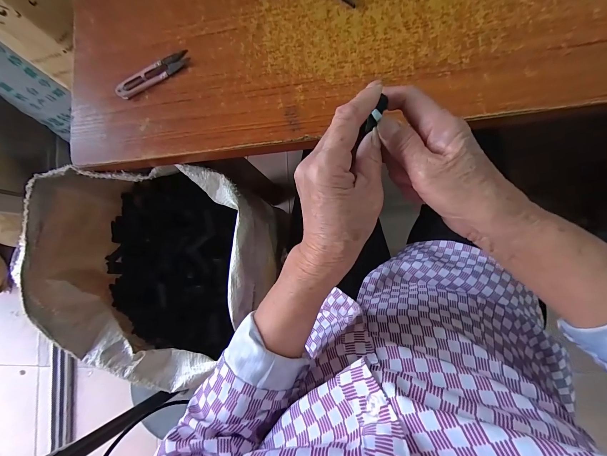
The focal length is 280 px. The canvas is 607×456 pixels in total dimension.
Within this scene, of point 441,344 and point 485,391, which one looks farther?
point 441,344

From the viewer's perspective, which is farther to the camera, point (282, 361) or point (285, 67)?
point (285, 67)

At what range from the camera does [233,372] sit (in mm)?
241

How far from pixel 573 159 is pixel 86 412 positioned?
1.698 meters

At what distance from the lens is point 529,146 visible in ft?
2.380

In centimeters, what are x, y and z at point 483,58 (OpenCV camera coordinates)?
(19.5, -18.4, 29.8)

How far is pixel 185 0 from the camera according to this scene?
0.361 meters

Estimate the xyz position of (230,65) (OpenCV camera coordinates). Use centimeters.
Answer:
(-9.2, -20.3, 34.5)

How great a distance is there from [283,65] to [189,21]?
0.143 m

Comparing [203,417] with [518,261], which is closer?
[518,261]

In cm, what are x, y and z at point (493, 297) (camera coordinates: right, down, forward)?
(23.7, 8.6, 34.3)

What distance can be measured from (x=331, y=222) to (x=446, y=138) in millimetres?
101

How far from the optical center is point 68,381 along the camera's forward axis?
95.6 cm

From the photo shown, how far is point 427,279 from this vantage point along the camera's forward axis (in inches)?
14.62

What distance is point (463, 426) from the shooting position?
0.534 ft

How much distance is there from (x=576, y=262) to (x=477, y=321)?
0.430ft

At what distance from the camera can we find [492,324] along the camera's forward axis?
293mm

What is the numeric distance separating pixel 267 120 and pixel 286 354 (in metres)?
0.257

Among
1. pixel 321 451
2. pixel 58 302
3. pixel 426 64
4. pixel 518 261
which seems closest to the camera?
pixel 321 451

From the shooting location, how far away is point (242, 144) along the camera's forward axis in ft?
1.088

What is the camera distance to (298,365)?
251 millimetres

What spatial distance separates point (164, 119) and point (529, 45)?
1.394ft

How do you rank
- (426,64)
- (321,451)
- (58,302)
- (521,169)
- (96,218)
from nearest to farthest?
(321,451), (426,64), (58,302), (96,218), (521,169)
